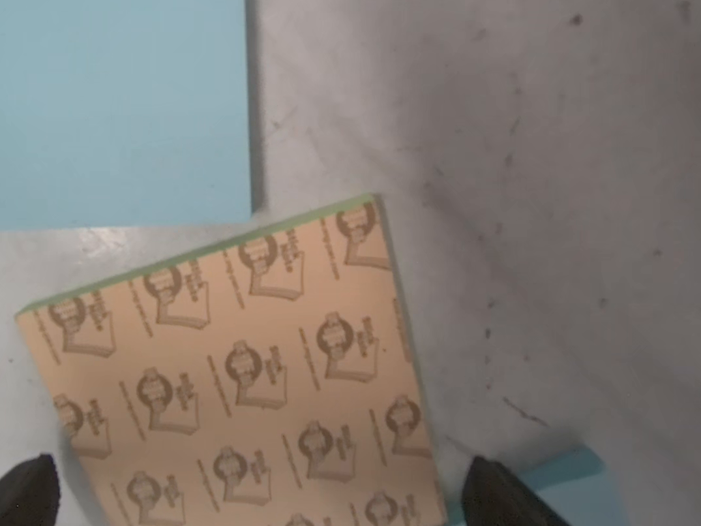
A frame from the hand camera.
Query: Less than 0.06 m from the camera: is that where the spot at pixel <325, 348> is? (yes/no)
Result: No
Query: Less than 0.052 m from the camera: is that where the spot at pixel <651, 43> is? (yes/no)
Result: No
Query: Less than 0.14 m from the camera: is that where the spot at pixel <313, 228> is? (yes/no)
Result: Yes
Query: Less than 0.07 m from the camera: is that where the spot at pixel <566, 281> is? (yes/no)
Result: No
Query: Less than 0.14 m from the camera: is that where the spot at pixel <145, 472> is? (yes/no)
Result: Yes
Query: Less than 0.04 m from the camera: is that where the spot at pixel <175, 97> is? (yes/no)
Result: No
